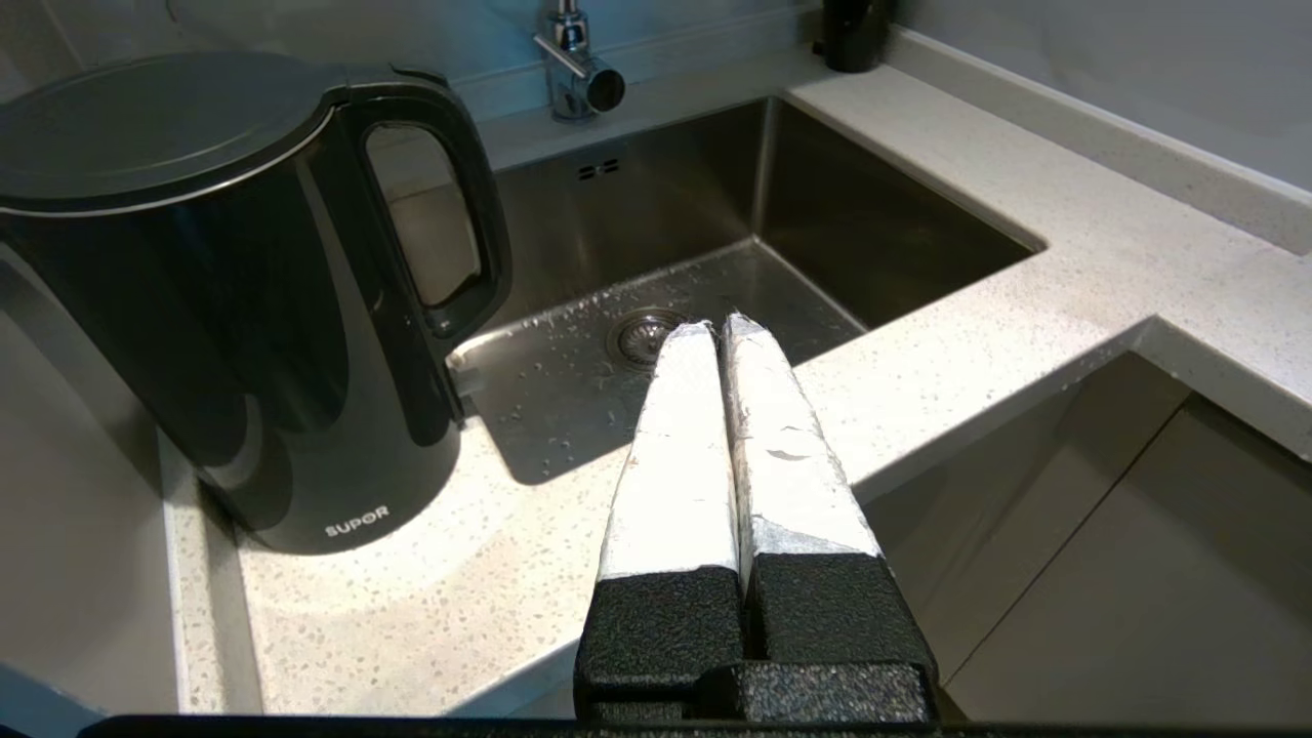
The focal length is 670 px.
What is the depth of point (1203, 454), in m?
0.55
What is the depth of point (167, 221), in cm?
23.2
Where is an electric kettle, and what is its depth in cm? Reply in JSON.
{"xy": [227, 309], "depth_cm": 26.4}
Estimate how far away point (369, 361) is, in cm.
33.1
